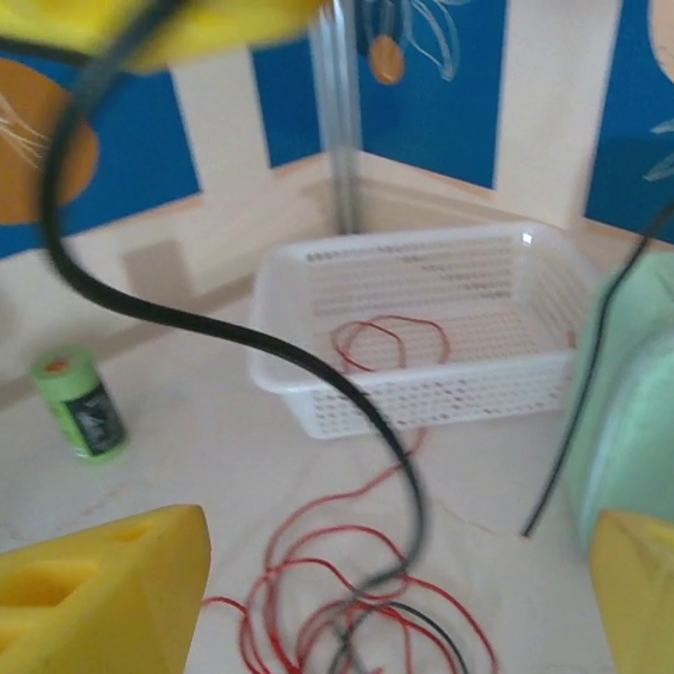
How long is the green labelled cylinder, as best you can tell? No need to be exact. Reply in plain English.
The longest side of the green labelled cylinder is approximately 4 in.

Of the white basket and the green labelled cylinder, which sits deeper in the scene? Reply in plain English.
Between the white basket and the green labelled cylinder, the greater distance from the camera belongs to the white basket.

